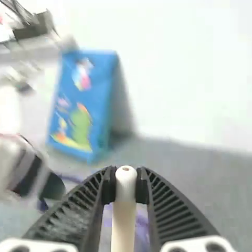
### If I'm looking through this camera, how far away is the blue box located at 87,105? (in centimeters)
around 59.6 centimeters

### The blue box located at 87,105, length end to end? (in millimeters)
around 274 millimeters

